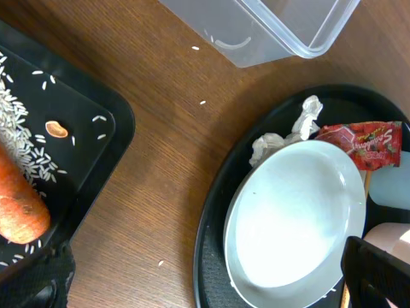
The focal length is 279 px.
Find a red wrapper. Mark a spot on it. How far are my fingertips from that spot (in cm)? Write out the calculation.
Where the fingertips would meet: at (207, 252), depth ≈ 9.5 cm
Red wrapper: at (365, 143), depth ≈ 32.4 cm
Forward = object depth - fingertip depth = 32.4 - 9.5 = 22.9 cm
Right of the fingertips ≈ 18.4 cm
Down from the fingertips ≈ -4.7 cm
Total distance = √(forward² + right² + down²) = √(22.9² + 18.4² + (-4.7)²) = 29.7 cm
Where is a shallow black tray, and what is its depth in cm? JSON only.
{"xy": [91, 161], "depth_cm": 22.5}
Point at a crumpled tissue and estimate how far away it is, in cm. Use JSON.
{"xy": [305, 125], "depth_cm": 27.4}
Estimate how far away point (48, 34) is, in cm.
20.8
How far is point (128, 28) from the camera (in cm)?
23.1
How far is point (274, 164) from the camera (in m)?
0.28
